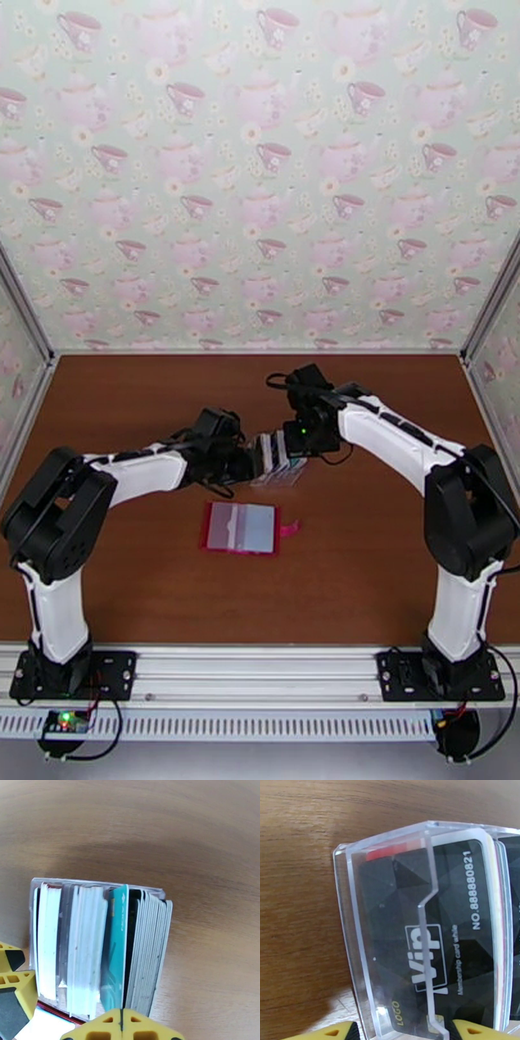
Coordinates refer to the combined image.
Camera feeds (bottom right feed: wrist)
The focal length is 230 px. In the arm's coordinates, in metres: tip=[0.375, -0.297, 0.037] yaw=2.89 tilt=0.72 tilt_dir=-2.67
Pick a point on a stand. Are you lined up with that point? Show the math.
Stand: at (388, 906)
Going straight down, the gripper lands at: (412, 1027)
Gap right in the image ≈ -0.009 m
Gap up in the image ≈ 0.052 m
Image right, in the arm's axes = (cos(yaw), sin(yaw)) = (cos(2.89), sin(2.89)) = (-0.969, 0.249)
Image up, in the arm's axes = (-sin(yaw), cos(yaw)) = (-0.249, -0.969)
Move = gap right · image right + gap up · image up = -0.009 · (-0.969, 0.249) + 0.052 · (-0.249, -0.969) = (-0.004, -0.053) m
Goal = tip + move = (0.375, -0.297) + (-0.004, -0.053) = (0.371, -0.350) m
Length of the move = √((-0.004)² + (-0.053)²) = 0.053 m
Lined up (within 0.02 m)? 0.053 ≥ 0.02, so no
